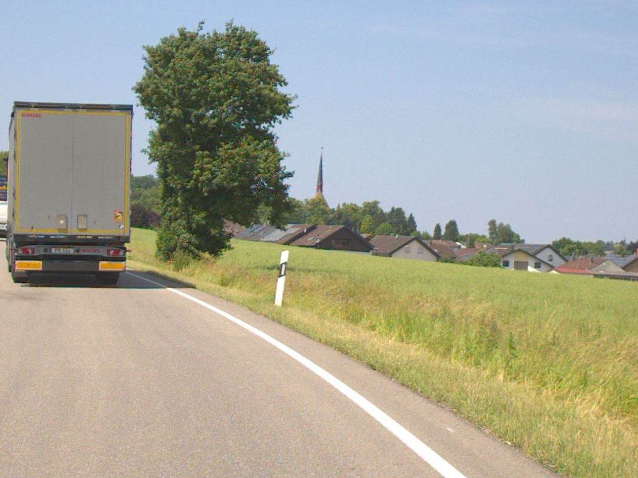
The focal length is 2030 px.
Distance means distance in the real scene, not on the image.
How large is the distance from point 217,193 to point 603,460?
65023 millimetres

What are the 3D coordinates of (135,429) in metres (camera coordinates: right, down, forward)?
(-1.33, 1.37, 14.66)

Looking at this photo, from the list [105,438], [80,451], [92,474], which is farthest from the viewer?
[105,438]

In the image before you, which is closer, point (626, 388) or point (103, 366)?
point (626, 388)

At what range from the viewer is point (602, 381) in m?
20.8

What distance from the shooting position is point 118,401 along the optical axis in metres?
16.9

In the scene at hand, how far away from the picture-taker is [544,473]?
12.4 meters

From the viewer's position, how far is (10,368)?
20.3 m

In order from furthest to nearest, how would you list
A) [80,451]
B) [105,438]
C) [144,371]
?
1. [144,371]
2. [105,438]
3. [80,451]

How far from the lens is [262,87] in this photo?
77.4 m

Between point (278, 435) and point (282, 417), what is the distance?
1265 millimetres

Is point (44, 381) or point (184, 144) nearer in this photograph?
point (44, 381)

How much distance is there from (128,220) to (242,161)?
34.2 meters

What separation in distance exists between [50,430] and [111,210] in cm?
2856

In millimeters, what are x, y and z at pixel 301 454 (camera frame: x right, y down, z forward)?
(-112, 1413, 13368)

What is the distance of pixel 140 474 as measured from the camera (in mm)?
12157

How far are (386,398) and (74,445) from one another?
441cm

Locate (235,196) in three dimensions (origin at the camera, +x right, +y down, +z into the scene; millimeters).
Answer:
(-3196, -1644, 77827)

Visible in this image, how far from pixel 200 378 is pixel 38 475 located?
7239 mm

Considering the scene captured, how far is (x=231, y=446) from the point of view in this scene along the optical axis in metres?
13.7

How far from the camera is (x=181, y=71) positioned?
78.3m

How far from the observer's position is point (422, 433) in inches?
570

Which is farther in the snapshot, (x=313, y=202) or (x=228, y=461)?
(x=313, y=202)
